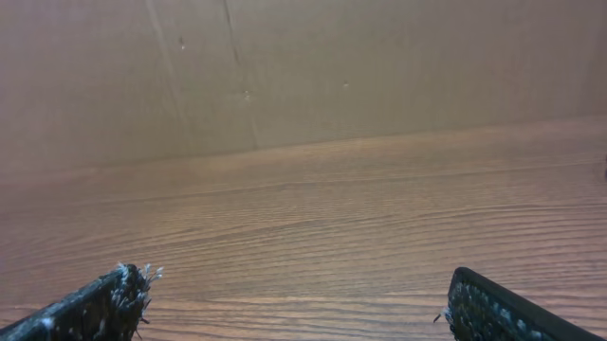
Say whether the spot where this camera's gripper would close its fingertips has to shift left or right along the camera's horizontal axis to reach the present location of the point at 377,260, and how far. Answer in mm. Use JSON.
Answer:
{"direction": "right", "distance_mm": 82}

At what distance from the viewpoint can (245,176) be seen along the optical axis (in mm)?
551

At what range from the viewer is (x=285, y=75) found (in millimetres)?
579

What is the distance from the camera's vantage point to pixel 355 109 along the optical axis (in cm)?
59.7

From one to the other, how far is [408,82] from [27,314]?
63.6 centimetres

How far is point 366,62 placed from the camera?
1.822 ft

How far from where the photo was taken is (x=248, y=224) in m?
0.422

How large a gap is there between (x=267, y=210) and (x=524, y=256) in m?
0.307

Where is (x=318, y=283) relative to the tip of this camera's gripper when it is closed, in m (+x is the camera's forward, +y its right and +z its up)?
(0.220, 0.018, -0.083)

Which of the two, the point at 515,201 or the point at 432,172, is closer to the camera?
the point at 515,201

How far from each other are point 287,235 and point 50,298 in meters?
0.283

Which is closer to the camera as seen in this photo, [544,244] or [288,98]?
[544,244]

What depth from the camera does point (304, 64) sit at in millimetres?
568

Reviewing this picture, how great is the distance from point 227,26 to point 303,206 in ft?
1.166

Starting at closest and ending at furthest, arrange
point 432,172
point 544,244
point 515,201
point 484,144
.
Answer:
point 544,244 < point 515,201 < point 432,172 < point 484,144

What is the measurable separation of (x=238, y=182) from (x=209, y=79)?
218 millimetres

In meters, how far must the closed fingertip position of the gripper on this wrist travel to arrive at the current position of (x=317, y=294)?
0.228

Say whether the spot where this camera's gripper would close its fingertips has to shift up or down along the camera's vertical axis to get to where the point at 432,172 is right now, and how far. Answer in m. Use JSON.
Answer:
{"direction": "up", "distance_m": 0.029}

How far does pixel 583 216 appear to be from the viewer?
341 millimetres

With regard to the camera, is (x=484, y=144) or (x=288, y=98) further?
(x=288, y=98)

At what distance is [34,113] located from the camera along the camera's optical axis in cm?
66.2

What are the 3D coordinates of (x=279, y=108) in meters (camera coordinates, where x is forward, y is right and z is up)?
(0.610, -0.042, 0.120)

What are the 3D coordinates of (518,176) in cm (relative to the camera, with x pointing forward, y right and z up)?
(42.6, 30.4, -1.1)

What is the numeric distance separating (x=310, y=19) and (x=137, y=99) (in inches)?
15.04

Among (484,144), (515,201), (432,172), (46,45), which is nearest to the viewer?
(515,201)

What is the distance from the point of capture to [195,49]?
0.571 m

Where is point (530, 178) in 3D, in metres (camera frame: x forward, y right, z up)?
(0.418, 0.315, -0.013)
